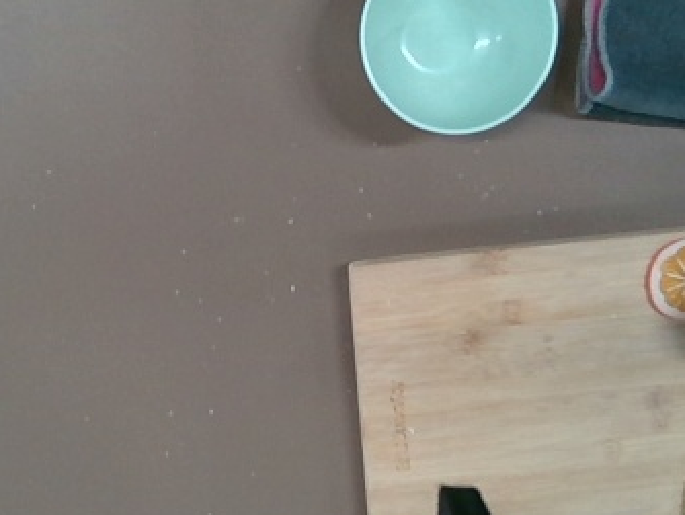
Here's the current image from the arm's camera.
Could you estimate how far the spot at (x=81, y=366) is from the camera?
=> 558 mm
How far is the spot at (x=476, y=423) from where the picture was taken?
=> 585 mm
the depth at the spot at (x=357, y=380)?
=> 570 mm
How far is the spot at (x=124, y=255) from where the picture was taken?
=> 544 mm
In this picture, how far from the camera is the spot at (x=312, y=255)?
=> 558 mm
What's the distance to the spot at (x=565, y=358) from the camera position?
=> 580 mm
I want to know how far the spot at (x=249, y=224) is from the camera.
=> 548 mm
